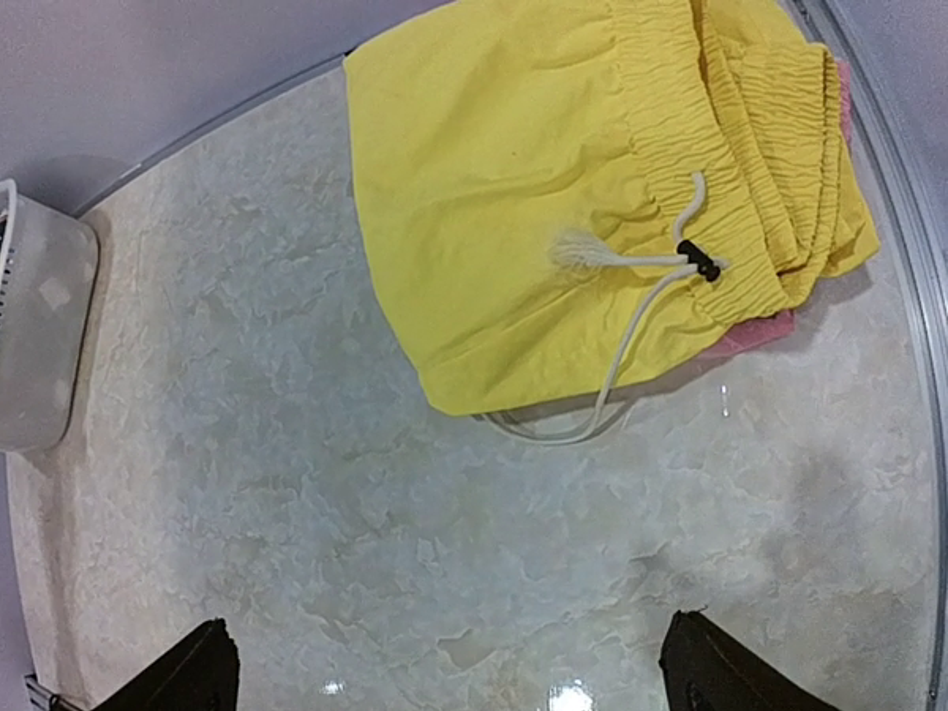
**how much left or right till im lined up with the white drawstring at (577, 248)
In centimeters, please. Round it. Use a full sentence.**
The side-to-side move that centers the gripper on the white drawstring at (577, 248) is 6 centimeters right.

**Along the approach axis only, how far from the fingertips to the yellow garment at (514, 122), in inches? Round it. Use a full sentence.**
The forward offset of the yellow garment at (514, 122) from the gripper's fingertips along the approach axis is 10 inches.

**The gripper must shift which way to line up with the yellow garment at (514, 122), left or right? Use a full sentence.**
The side of the gripper that the yellow garment at (514, 122) is on is the right.

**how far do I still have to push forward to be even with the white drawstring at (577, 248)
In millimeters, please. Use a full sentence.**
The fingertips would come level with the white drawstring at (577, 248) after a forward move of 187 millimeters.

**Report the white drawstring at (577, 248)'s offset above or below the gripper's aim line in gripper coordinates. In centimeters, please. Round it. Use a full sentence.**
For the arm to point straight at the white drawstring at (577, 248), its up/down shift in gripper coordinates is 4 centimeters up.

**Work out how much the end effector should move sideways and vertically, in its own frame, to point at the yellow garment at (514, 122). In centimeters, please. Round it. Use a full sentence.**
To center the yellow garment at (514, 122) on the tool axis, the gripper moves 4 centimeters right and 10 centimeters up.

